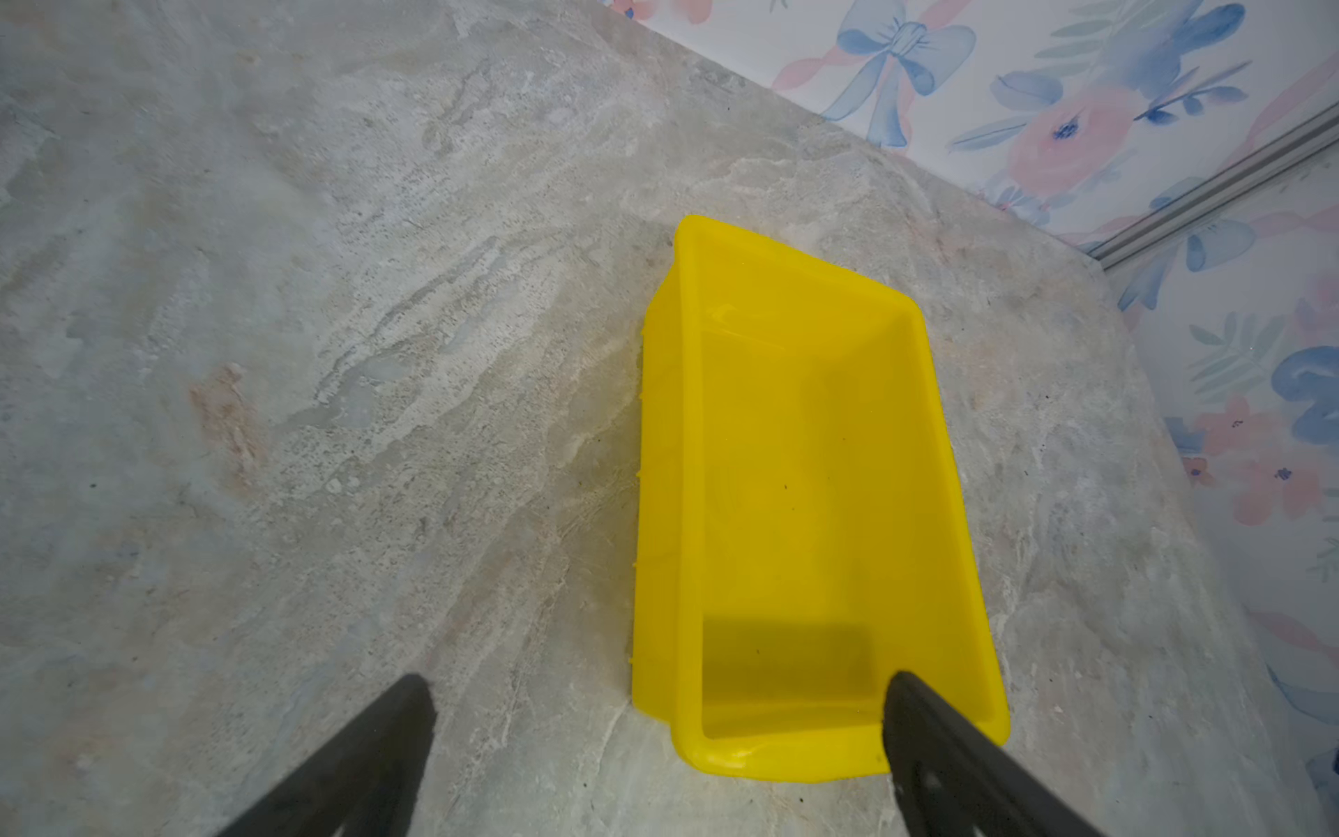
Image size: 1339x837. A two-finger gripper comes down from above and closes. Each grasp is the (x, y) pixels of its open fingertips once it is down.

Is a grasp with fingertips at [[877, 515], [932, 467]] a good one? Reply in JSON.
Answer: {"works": false, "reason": "off_balance"}

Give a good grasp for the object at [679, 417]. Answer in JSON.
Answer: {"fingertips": [[619, 456], [709, 466]]}

